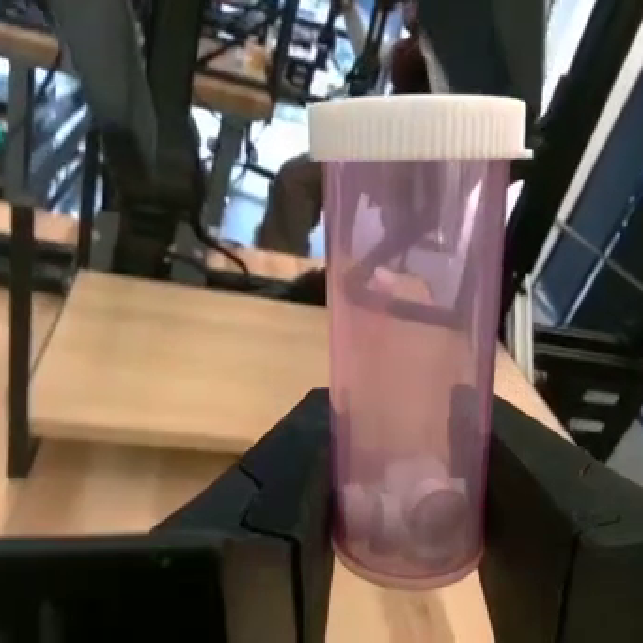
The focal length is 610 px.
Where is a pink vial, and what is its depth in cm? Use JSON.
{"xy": [414, 151], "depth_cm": 6.7}
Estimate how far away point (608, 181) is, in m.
2.94
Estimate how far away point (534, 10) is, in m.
0.09
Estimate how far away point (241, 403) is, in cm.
41.7
